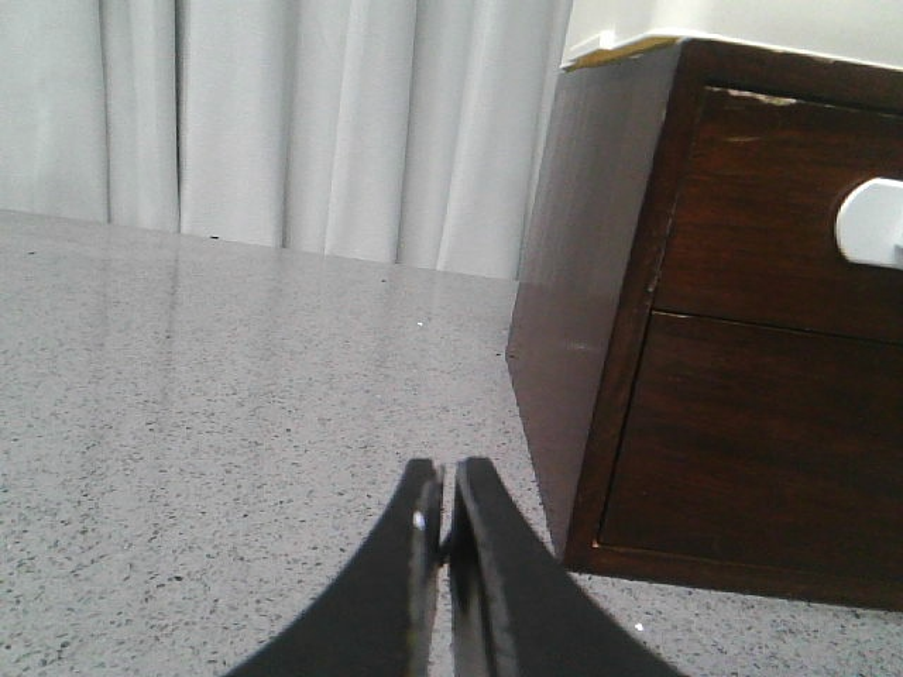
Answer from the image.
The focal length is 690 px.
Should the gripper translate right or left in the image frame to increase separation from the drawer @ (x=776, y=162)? left
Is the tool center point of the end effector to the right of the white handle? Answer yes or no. no
